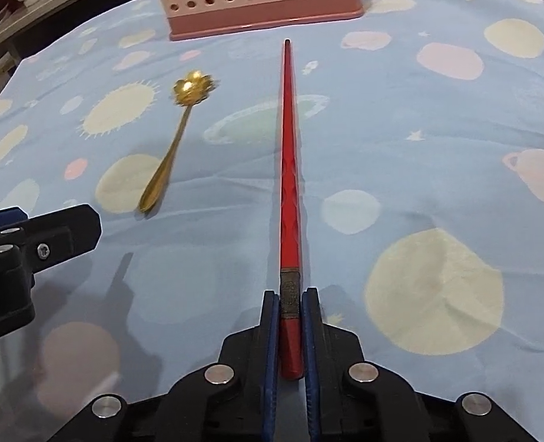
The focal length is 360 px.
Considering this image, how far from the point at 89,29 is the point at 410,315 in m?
0.553

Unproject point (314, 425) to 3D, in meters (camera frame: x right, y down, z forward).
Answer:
(0.008, 0.043, 0.068)

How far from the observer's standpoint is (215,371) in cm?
7.9

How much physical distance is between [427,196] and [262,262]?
7.6cm

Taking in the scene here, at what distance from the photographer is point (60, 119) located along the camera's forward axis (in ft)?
0.888

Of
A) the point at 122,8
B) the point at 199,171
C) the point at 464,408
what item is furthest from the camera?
the point at 122,8

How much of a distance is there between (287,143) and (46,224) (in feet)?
0.388

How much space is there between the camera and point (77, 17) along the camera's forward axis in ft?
1.852

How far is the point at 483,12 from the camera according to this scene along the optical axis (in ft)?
0.783

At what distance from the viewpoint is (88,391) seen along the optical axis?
125mm

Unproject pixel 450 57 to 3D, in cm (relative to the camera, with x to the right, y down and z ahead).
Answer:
(12.1, -11.2, 21.0)

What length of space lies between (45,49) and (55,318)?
489 mm

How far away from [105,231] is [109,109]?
128 millimetres

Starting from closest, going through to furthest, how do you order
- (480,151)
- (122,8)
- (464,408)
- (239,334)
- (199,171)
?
(464,408), (239,334), (480,151), (199,171), (122,8)

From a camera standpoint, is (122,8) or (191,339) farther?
(122,8)

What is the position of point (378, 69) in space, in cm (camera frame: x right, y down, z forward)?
(6.8, -9.7, 21.3)

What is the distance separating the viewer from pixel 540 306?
4.20 inches

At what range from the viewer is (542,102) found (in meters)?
0.170

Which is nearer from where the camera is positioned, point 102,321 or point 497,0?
point 102,321

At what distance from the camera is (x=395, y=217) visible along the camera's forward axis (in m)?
0.145

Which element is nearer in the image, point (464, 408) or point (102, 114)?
point (464, 408)

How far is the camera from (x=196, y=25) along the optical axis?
11.84 inches

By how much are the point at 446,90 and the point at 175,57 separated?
21.9 centimetres
